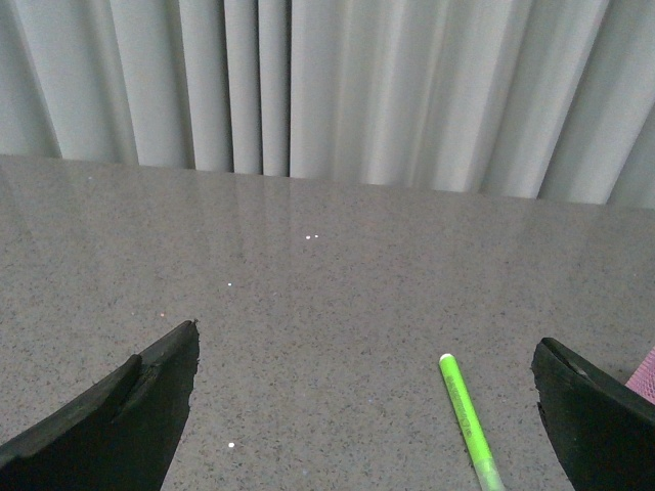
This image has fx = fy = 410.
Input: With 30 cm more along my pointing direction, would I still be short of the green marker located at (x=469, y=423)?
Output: no
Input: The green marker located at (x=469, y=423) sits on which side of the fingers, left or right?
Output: The answer is right.
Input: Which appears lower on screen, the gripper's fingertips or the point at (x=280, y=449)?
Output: In the photo, the point at (x=280, y=449) appears lower than the gripper's fingertips.
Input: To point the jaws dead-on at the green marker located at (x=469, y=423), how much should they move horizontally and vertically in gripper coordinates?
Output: Shift 10.2 cm to the right and 20.4 cm down.
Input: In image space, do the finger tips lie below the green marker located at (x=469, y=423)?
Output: No.
